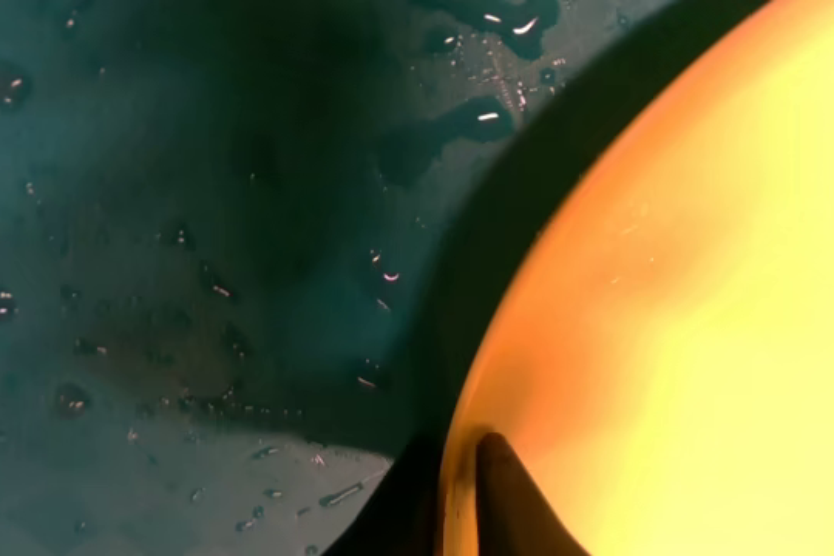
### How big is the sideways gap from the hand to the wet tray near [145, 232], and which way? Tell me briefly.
About 4.8 cm to the left, I think.

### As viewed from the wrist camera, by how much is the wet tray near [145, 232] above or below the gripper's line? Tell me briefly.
Shift 4.5 cm up to line up.

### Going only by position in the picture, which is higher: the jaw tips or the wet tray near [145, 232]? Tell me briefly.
In the picture, the wet tray near [145, 232] appears higher than the jaw tips.

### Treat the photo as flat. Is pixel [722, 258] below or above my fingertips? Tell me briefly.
Pixel [722, 258] appears above the fingertips in the photo.

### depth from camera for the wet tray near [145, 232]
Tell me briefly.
It's roughly 7.7 cm from the lens.

